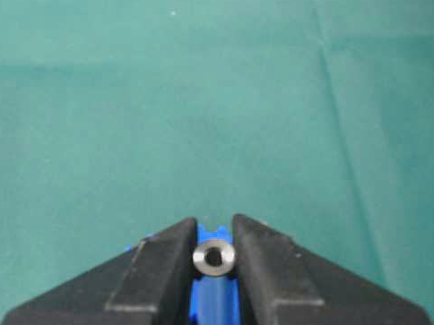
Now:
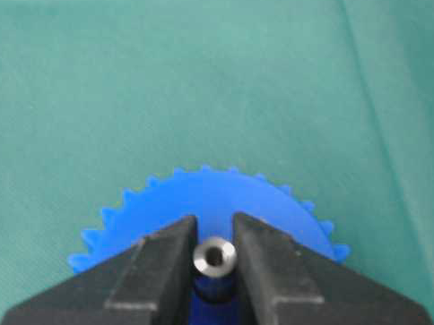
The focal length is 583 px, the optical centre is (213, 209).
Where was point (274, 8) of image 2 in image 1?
[265, 72]
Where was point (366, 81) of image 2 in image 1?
[344, 140]
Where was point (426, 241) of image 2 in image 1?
[393, 286]
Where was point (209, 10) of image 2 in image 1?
[206, 73]
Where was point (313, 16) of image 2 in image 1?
[299, 80]
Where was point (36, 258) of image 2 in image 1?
hidden
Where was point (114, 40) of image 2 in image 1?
[122, 100]
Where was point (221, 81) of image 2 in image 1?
[215, 139]
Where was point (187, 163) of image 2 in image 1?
[184, 212]
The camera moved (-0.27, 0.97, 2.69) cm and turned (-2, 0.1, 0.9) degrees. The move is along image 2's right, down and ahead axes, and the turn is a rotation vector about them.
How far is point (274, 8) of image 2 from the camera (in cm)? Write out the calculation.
Match in image 1: (265, 72)
Lens distortion: small
With the camera's turn undone = (265, 72) rotated by (2, -0.1, -0.9) degrees = (262, 50)
Shift in y = 50 - 8 = 42 px
Pixels from centre = 50 - 209 = -159 px
Depth = (focal length · move down - pixels from centre · move ahead) / shift = (583 · 0.97 - (-159) · 2.69) / 42 = (565.51 - (-427.71)) / 42 = 993.22 / 42 = 23.6 cm
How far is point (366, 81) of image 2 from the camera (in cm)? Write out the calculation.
Match in image 1: (344, 140)
Lens distortion: small
With the camera's turn undone = (344, 140) rotated by (2, -0.1, -0.9) degrees = (342, 117)
Shift in y = 117 - 81 = 36 px
Pixels from centre = 117 - 209 = -92 px
Depth = (focal length · move down - pixels from centre · move ahead) / shift = (583 · 0.97 - (-92) · 2.69) / 36 = (565.51 - (-247.48)) / 36 = 812.99 / 36 = 22.6 cm
